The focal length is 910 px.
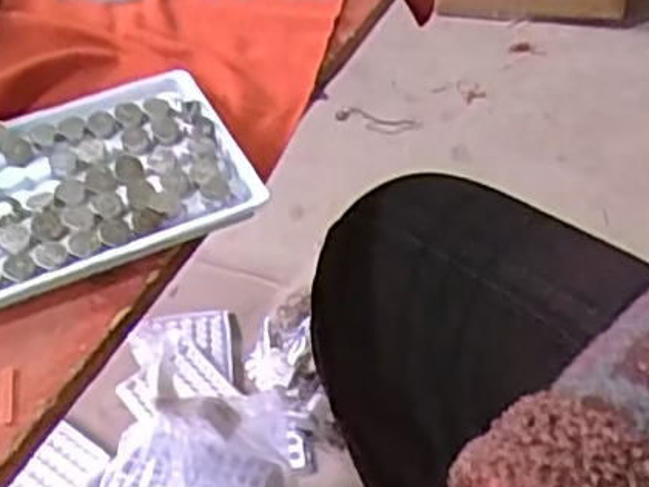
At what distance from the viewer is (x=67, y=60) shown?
0.41 meters

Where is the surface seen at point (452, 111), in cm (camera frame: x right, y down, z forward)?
(17.4, -17.9, 123.6)

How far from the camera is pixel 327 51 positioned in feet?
1.39

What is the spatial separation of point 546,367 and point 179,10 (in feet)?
0.81

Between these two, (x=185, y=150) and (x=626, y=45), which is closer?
(x=185, y=150)

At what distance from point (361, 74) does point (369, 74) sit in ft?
0.04

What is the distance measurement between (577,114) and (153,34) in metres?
0.85

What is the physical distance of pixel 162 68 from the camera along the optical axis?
41.3cm

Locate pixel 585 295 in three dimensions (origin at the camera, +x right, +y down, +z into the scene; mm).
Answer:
(114, 23, 398)

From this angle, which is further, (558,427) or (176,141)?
(176,141)

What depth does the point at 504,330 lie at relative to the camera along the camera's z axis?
397 millimetres

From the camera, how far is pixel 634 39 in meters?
1.26

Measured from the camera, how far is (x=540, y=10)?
136.1 cm

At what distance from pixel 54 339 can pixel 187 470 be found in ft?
1.50

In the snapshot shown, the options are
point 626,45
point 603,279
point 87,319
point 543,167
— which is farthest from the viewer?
point 626,45

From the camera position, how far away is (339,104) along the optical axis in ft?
3.98

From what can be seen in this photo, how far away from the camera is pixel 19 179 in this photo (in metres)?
0.36

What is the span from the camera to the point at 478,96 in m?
1.24

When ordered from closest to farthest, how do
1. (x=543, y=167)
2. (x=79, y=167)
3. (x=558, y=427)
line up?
(x=558, y=427)
(x=79, y=167)
(x=543, y=167)

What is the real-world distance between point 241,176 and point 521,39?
1022 mm

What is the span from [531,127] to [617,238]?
20.6 cm

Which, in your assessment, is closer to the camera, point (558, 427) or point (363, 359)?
point (558, 427)

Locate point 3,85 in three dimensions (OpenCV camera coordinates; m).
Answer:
(-0.137, -0.067, 0.391)
